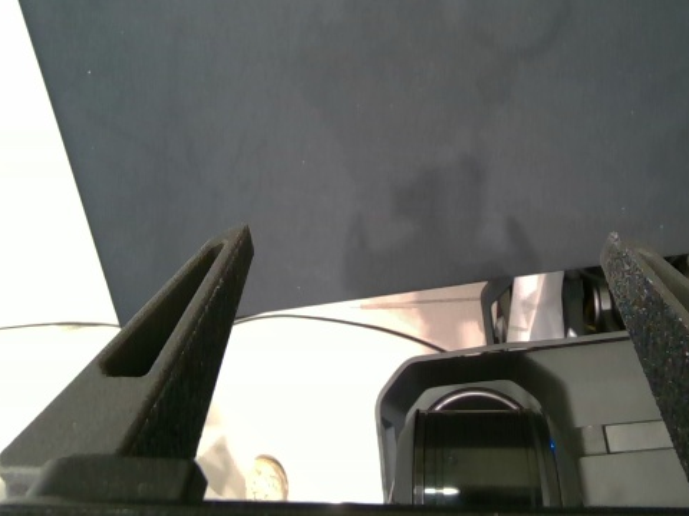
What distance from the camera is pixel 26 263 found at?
4.470 feet

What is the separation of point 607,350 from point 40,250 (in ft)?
4.718

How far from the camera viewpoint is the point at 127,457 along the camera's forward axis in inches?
2.53

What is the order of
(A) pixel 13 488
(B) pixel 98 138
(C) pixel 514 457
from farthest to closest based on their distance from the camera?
(B) pixel 98 138 > (C) pixel 514 457 > (A) pixel 13 488

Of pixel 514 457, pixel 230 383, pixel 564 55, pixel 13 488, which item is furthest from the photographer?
pixel 230 383

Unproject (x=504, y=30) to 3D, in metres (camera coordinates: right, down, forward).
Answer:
(0.098, -0.140, 0.276)

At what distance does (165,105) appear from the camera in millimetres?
326

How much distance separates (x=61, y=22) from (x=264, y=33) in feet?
0.459

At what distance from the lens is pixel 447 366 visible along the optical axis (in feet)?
1.185

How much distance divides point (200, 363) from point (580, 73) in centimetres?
28.4

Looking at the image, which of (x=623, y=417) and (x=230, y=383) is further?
(x=230, y=383)

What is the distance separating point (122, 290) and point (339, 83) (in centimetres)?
22.1

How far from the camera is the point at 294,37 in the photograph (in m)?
0.301

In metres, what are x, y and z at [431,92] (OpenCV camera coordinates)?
(0.056, -0.106, 0.292)

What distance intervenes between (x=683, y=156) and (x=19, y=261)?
1557 millimetres

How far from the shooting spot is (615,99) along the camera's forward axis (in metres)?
0.273

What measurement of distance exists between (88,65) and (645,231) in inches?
15.26

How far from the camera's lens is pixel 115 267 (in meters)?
0.360

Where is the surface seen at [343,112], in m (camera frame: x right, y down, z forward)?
(0.000, -0.095, 0.305)

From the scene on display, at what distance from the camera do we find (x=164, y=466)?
0.064 m

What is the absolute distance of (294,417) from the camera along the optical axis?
120.8cm

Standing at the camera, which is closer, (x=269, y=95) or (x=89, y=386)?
(x=89, y=386)

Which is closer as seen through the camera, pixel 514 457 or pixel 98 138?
pixel 514 457
